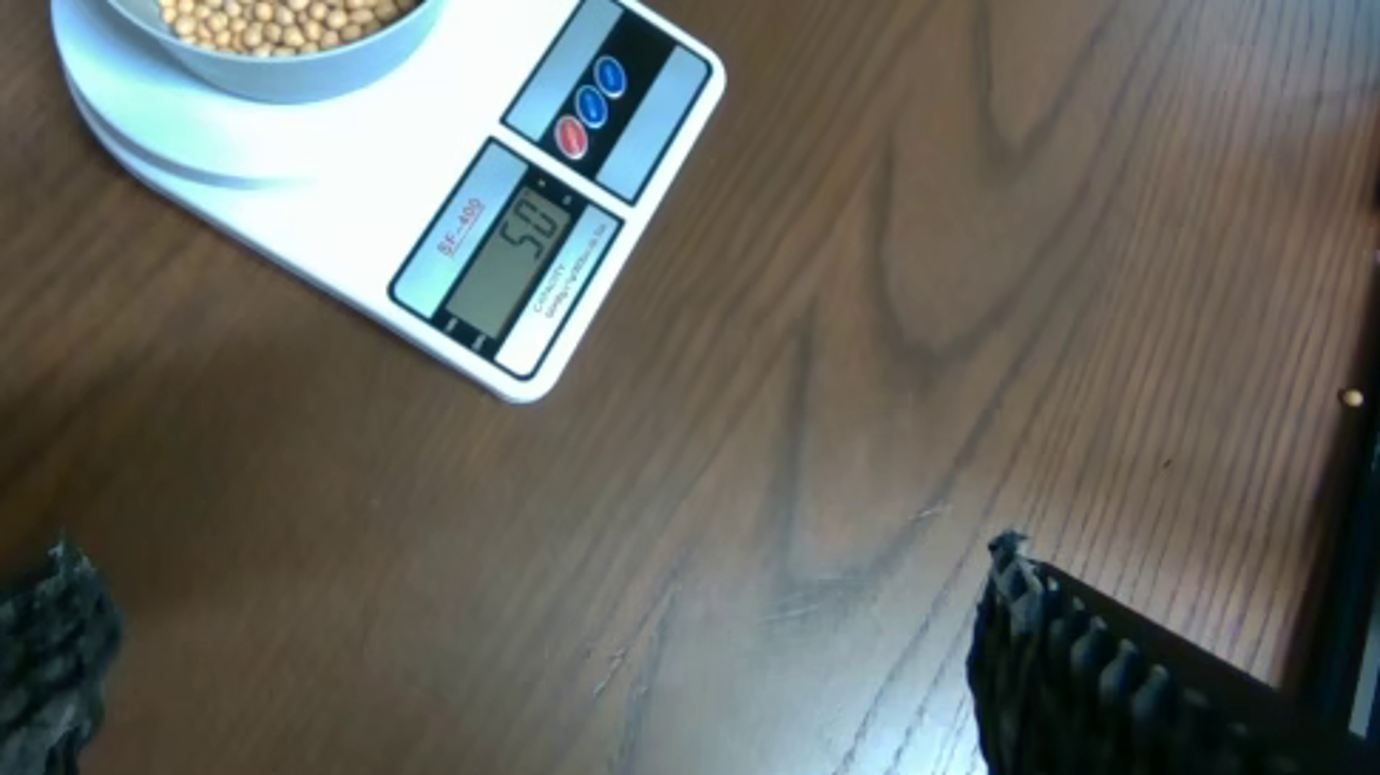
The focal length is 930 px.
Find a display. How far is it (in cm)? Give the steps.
Pixel: (529, 231)
Endpoints: (468, 325), (549, 202)
Apparent size = sqrt((549 - 468)^2 + (325 - 202)^2) = 147 px
True size: about 5.1 cm
Distance = focal length * true size / apparent size = 930 * 5.1 / 147 = 32.3 cm
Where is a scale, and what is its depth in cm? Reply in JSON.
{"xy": [452, 188], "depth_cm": 31.2}
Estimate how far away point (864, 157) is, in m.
0.359
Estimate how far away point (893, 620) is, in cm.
30.4
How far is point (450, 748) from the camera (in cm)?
27.7
